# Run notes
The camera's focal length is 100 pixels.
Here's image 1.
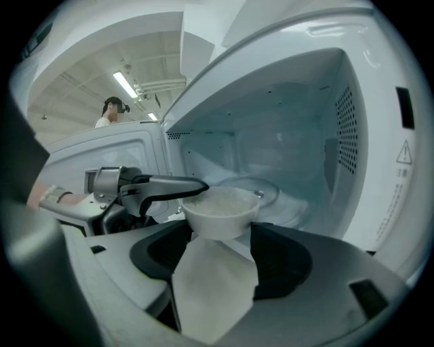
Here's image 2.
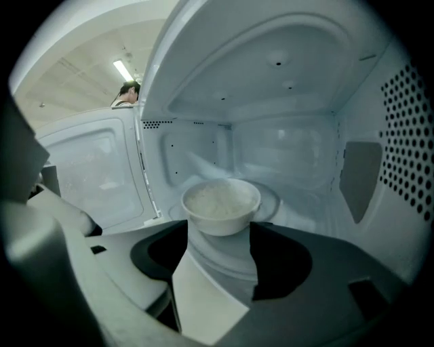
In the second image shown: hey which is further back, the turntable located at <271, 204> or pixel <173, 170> pixel <173, 170>
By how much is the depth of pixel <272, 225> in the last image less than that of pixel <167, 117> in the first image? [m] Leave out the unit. 0.109
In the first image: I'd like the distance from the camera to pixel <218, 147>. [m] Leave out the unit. 0.335
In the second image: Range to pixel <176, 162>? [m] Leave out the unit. 0.223
